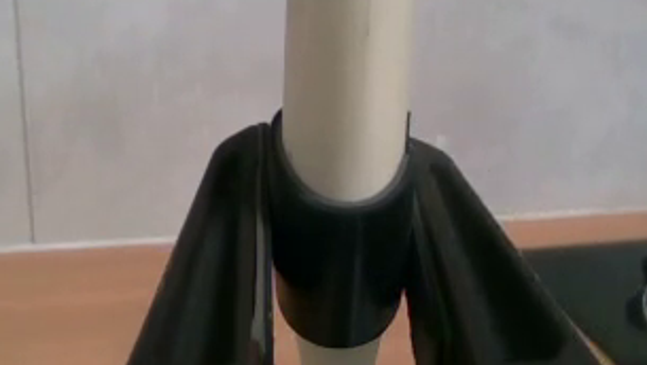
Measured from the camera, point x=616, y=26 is 82.3 cm away.
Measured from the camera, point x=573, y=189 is 92.9 cm away.
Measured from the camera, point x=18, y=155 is 64.5 cm away.
